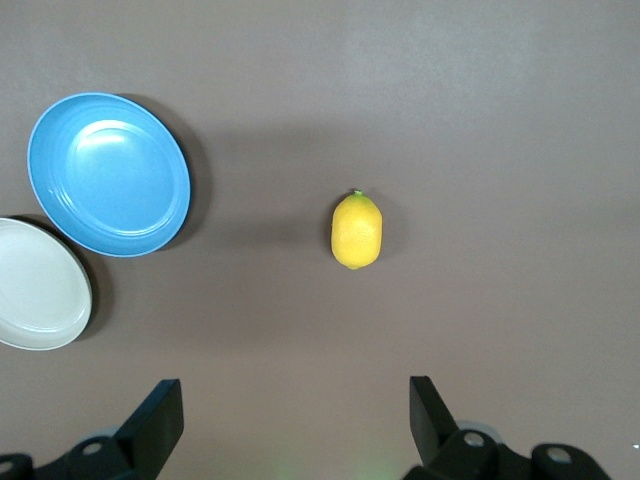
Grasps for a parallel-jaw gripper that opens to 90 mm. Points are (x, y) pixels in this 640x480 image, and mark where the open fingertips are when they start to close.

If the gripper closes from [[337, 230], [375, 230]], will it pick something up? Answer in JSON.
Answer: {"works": false, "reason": "too_narrow"}

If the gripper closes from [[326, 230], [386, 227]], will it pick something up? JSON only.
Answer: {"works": true}

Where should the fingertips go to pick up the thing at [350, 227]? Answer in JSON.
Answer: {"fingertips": [[324, 230], [388, 230]]}

